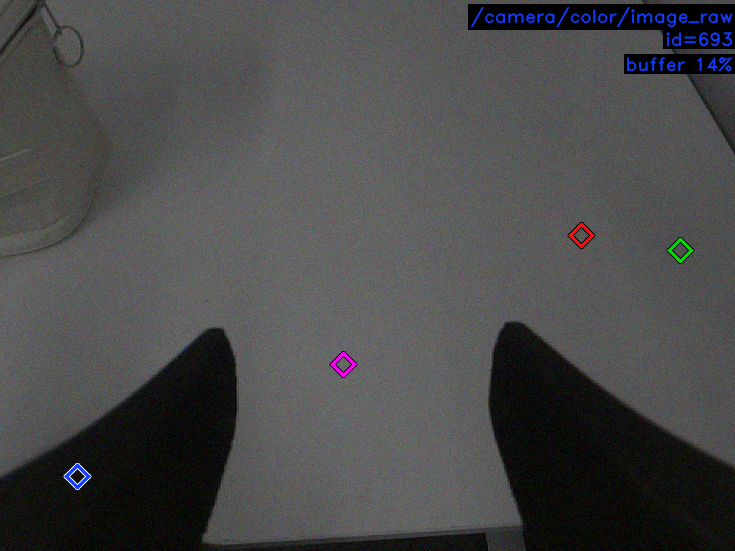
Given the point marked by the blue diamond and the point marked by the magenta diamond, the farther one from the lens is the point marked by the magenta diamond.
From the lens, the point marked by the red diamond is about 17.1 in away.
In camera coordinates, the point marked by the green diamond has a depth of 16.6 in.
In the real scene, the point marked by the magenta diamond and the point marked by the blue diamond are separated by 12.7 in, point to point.
